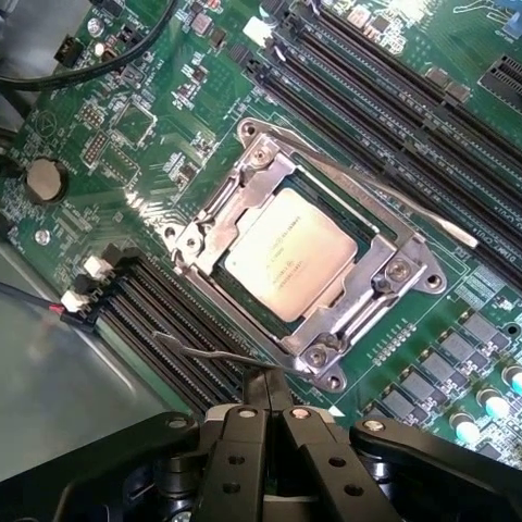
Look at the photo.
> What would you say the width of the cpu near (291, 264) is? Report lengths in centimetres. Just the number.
4.2
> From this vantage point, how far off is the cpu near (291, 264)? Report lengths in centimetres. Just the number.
16.8
